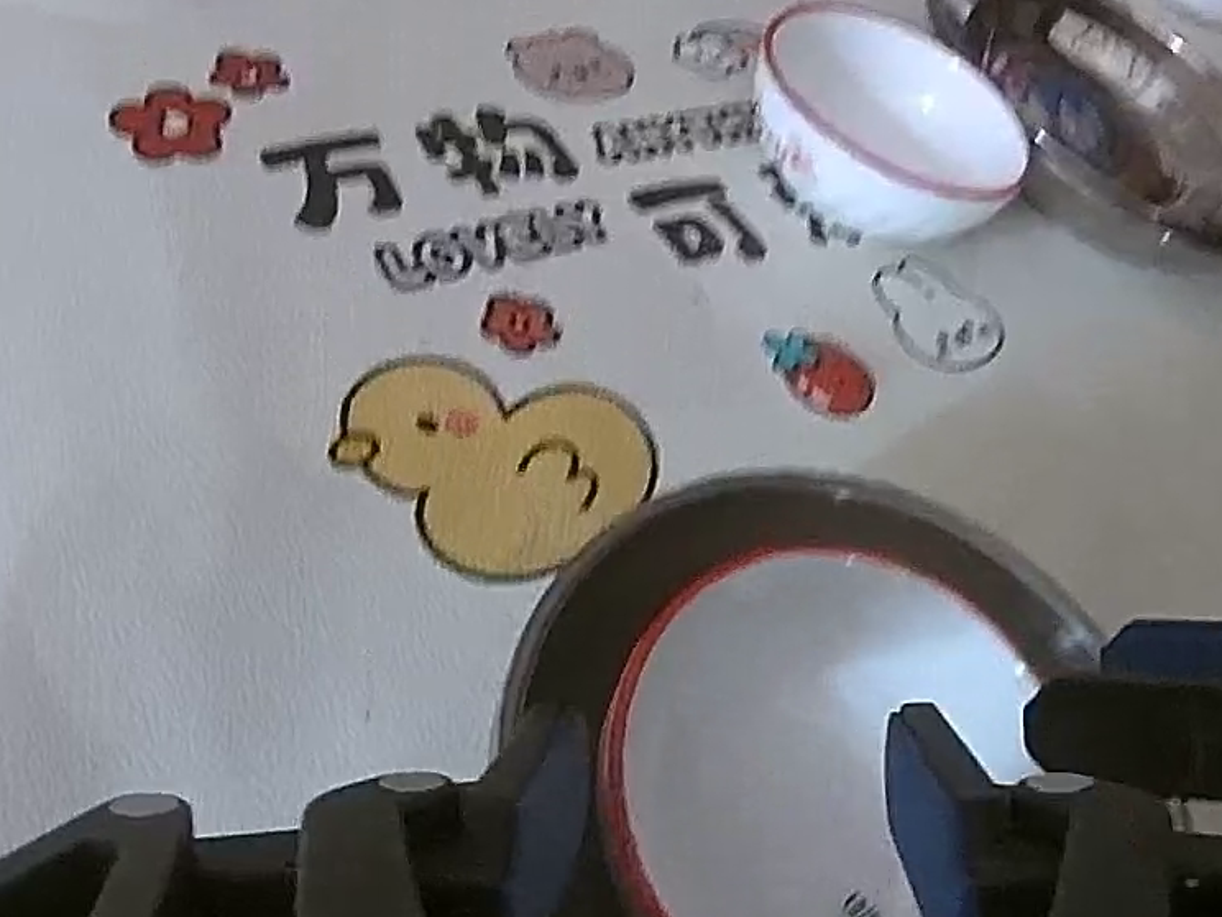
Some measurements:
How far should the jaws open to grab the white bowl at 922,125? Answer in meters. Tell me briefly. Just about 0.086 m.
